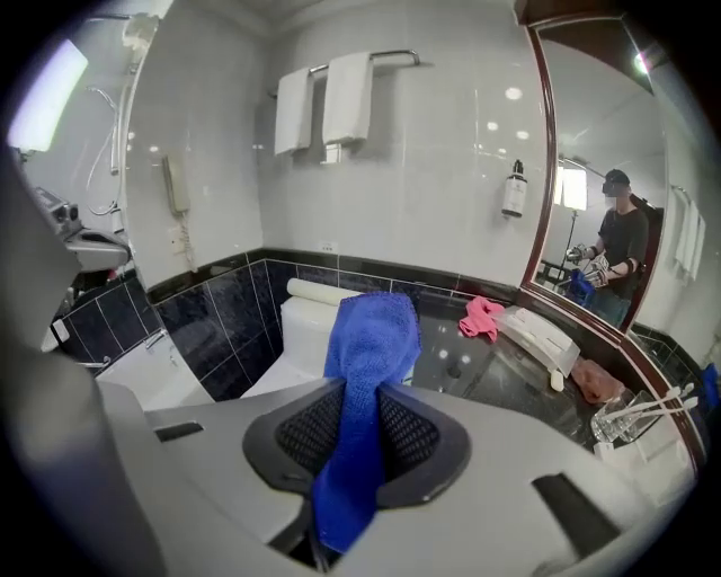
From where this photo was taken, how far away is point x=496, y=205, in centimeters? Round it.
41 centimeters
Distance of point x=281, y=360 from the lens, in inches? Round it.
31 inches
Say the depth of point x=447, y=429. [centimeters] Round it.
5 centimeters
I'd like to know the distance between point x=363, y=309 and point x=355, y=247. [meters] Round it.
0.56 meters
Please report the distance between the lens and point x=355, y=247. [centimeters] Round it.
64 centimeters
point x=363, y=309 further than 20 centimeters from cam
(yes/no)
No
